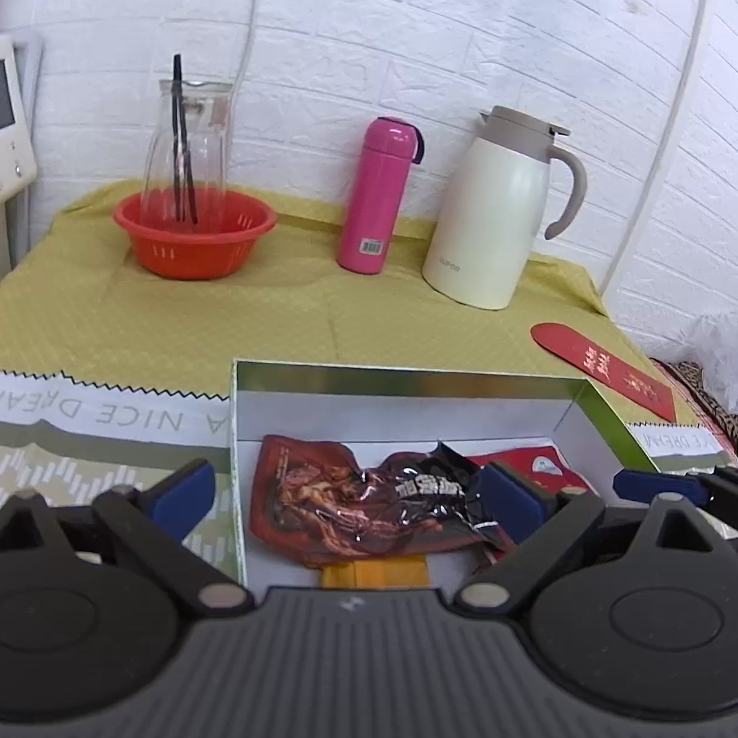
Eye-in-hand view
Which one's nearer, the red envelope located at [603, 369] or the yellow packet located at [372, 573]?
Should be the yellow packet.
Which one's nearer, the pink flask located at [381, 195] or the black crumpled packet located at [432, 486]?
Should be the black crumpled packet.
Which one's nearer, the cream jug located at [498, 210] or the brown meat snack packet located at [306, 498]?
Should be the brown meat snack packet.
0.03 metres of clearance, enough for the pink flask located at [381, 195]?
No
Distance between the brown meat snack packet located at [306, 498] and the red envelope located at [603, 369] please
It's about 44.8 centimetres.
